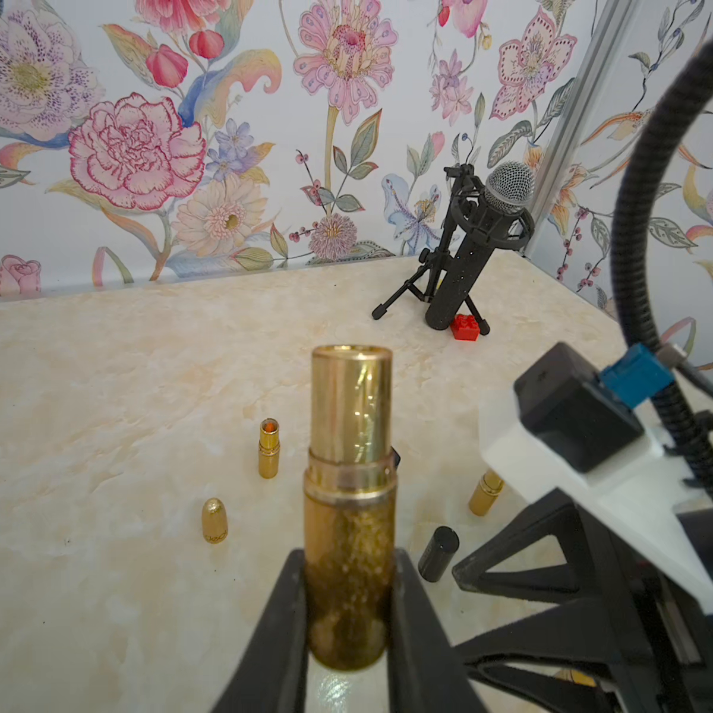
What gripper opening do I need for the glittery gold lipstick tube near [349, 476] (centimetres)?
2 centimetres
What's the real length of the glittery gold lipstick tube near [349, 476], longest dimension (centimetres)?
6 centimetres
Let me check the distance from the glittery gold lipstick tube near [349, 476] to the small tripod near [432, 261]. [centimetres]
53 centimetres
